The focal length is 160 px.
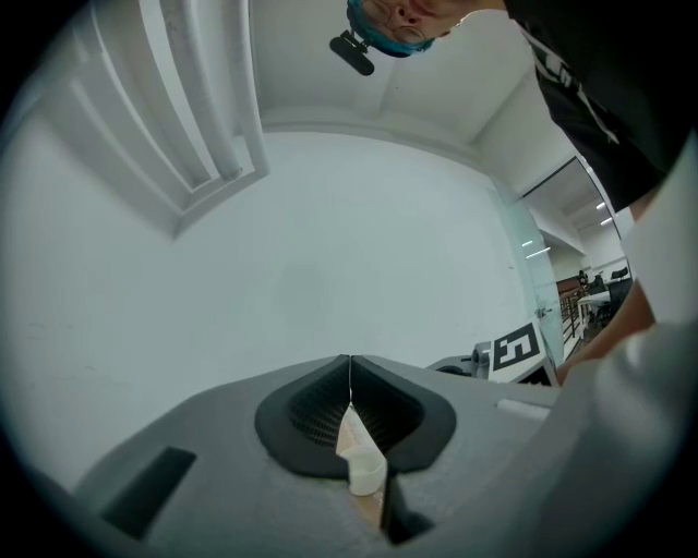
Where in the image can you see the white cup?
(364, 473)

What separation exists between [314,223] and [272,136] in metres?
0.886

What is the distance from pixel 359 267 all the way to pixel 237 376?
73.7cm

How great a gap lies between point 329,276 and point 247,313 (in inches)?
15.81

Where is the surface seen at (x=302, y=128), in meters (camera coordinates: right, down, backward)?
(-0.436, -1.379, -1.173)

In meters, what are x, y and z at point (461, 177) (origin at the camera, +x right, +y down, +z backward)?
(0.968, -0.873, -1.134)

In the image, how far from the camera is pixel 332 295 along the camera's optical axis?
2.343 ft

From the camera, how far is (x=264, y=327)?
634 millimetres

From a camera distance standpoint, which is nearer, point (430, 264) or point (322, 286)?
point (322, 286)

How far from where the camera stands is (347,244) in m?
0.788

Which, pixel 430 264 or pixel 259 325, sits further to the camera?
pixel 430 264

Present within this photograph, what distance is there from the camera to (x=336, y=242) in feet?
2.563

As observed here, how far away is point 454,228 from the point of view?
0.941m

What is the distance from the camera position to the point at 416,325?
29.12 inches

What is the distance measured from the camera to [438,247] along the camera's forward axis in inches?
34.48

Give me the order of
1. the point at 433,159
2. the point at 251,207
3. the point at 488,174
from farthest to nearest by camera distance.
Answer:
the point at 488,174
the point at 433,159
the point at 251,207

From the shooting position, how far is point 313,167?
89.0cm

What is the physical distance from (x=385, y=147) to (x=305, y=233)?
967 mm
